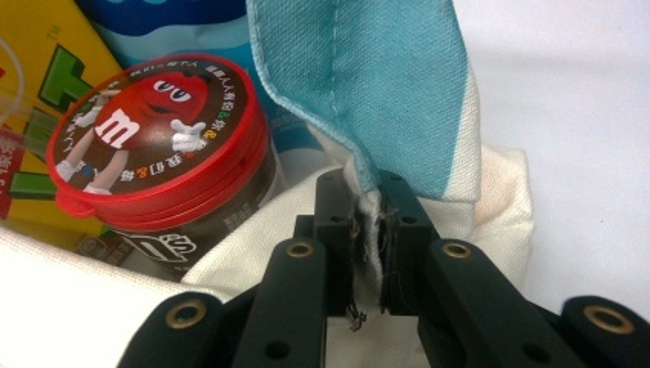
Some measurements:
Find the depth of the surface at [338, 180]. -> Approximately 9.3 centimetres
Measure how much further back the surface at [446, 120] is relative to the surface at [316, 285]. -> Approximately 3.0 centimetres
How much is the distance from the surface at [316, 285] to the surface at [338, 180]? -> Approximately 3.9 centimetres
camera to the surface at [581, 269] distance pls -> Approximately 13.9 centimetres
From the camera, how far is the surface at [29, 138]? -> Approximately 10.7 centimetres
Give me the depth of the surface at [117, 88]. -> Approximately 10.7 centimetres
